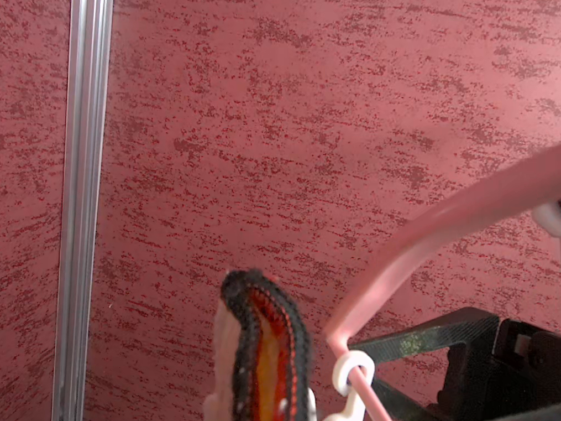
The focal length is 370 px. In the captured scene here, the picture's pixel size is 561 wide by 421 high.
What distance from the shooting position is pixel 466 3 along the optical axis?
401 mm

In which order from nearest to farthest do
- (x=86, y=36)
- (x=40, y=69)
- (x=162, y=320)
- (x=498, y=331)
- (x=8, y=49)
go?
1. (x=498, y=331)
2. (x=8, y=49)
3. (x=40, y=69)
4. (x=86, y=36)
5. (x=162, y=320)

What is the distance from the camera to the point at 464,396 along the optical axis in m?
0.17

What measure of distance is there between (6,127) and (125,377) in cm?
37.3

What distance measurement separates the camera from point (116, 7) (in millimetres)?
475

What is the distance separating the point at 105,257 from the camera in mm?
536

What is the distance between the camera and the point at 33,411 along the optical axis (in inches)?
20.53

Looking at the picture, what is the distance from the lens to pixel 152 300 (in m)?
0.53

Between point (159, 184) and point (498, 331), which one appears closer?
point (498, 331)

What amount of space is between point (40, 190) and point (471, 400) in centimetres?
49.6

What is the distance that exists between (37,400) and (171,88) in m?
0.47

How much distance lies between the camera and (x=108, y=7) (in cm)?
47.0

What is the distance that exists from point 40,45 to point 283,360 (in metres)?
0.48

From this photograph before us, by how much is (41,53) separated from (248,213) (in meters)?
0.29

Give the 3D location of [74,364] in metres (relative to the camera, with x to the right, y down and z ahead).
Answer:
(-0.320, 0.225, 0.553)

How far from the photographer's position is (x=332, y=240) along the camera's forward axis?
1.523 feet

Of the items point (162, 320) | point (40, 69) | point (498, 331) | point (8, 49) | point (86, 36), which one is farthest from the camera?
point (162, 320)

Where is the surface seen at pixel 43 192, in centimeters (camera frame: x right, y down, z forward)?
(-30.1, -2.1, 46.4)

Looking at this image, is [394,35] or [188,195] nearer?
[394,35]

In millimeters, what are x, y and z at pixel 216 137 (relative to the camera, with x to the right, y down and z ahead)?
(-82, -85, 475)

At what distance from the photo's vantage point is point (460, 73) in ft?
1.35

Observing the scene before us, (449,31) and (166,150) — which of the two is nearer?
(449,31)

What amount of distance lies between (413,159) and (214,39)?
0.27 m
